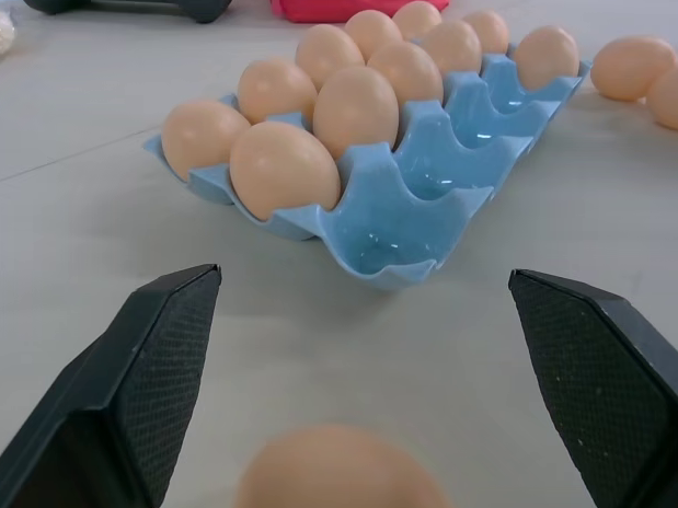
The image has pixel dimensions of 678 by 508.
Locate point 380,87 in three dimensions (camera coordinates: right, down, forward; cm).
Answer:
(1.8, -7.3, 18.8)

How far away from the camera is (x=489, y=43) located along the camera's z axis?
0.871 feet

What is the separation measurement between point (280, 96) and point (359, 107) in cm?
4.0

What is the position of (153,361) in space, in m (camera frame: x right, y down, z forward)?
(-0.028, 0.017, 0.066)

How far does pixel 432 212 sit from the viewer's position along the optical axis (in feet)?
0.54

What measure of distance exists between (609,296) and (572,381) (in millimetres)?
17

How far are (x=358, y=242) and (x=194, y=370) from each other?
0.317ft

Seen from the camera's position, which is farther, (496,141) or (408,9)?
(408,9)

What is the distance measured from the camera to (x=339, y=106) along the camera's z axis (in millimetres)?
186

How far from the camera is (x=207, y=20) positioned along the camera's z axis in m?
0.43

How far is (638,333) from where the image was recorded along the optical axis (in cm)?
6.7

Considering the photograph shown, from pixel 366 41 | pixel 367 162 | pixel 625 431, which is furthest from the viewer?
pixel 366 41

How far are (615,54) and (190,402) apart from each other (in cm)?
32.2

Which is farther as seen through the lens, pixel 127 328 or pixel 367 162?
pixel 367 162

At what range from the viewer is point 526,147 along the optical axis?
0.18m

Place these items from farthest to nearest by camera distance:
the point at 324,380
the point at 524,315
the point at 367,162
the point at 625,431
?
1. the point at 367,162
2. the point at 324,380
3. the point at 524,315
4. the point at 625,431

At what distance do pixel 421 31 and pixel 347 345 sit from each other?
0.748ft

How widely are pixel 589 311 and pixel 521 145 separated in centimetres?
12.6

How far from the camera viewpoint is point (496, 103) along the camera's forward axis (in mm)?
250

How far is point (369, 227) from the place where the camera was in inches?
6.78

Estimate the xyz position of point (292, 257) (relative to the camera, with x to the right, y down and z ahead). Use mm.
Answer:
(-19, 2, 179)

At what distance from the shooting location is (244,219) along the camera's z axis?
0.649ft
